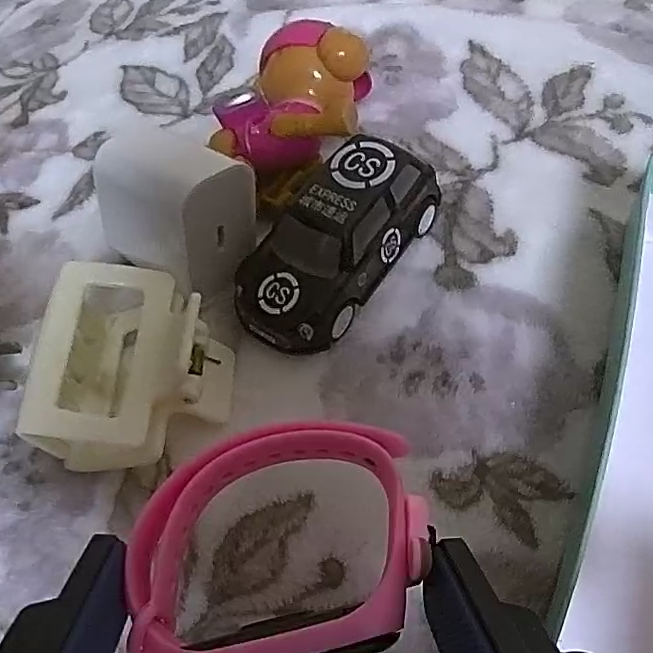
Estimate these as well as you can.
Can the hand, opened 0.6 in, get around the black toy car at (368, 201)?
nope

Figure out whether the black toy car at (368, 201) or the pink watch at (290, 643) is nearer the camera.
pink watch

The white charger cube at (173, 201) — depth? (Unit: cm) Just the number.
15.0

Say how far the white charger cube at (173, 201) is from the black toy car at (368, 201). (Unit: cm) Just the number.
5.0

